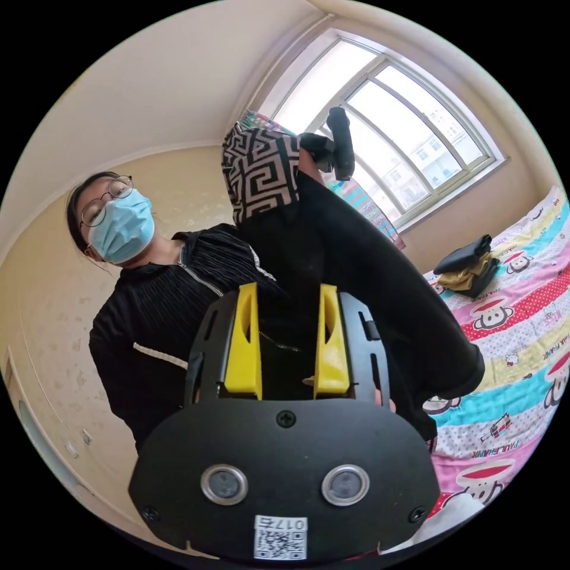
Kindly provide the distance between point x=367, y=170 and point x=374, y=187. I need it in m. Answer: That's roughly 0.23 metres.
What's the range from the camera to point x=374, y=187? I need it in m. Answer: 1.62 metres, roughly.
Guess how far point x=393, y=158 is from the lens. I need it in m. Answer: Maybe 1.31 metres.
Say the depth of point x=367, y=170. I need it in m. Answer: I'd estimate 1.56 metres.
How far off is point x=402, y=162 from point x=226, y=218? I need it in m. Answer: My estimate is 2.16 metres.
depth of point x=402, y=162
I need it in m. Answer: Close to 1.27 metres.
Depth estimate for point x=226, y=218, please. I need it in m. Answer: 1.72 metres or so.
